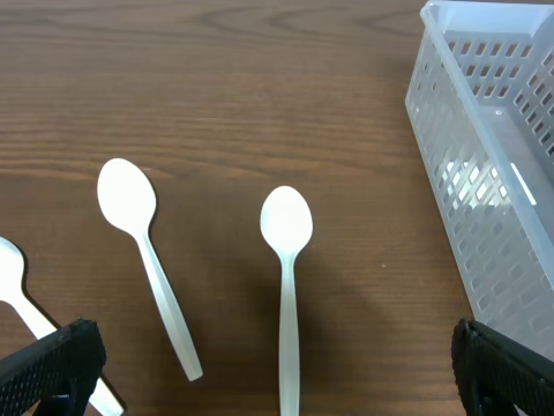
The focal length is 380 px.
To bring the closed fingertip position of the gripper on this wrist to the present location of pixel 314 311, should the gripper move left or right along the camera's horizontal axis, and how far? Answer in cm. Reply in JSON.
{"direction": "right", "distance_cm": 2.5}

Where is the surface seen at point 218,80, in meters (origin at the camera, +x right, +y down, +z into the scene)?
(-0.058, -0.127, 0.373)

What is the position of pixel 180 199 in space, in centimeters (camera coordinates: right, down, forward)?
(-7.2, -0.6, 28.1)

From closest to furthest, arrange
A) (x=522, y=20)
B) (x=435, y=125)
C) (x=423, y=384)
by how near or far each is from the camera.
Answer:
(x=423, y=384) → (x=435, y=125) → (x=522, y=20)

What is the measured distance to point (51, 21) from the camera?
427 mm

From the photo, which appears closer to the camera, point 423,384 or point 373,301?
point 423,384

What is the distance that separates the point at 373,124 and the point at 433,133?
0.065 metres

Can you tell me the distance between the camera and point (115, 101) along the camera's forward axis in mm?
346

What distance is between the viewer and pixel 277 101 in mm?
358

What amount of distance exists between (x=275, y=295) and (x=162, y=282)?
0.237 ft

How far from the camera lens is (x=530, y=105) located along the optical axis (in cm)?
33.8

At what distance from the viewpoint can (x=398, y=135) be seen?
33.6 cm

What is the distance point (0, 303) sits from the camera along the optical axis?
22.6 cm

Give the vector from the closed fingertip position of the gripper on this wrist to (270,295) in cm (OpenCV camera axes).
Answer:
(-0.2, 2.1, 14.4)

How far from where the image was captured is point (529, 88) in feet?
1.117

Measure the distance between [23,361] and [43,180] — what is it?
258mm

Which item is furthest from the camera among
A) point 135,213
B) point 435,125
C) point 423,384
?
point 435,125

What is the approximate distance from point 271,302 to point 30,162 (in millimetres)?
225

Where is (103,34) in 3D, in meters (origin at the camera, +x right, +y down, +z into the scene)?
(-0.195, -0.195, 0.415)

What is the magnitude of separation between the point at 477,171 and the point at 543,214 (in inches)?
4.28

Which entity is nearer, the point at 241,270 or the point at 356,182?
the point at 241,270

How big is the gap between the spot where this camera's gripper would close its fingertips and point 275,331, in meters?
0.136

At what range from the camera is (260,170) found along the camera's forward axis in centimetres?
30.3

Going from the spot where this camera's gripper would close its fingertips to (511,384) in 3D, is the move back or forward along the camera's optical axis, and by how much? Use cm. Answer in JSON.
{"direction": "back", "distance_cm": 2.4}

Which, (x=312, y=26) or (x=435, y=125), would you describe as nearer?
(x=435, y=125)

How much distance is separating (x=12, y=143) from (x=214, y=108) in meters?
0.172

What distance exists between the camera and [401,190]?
0.978 feet
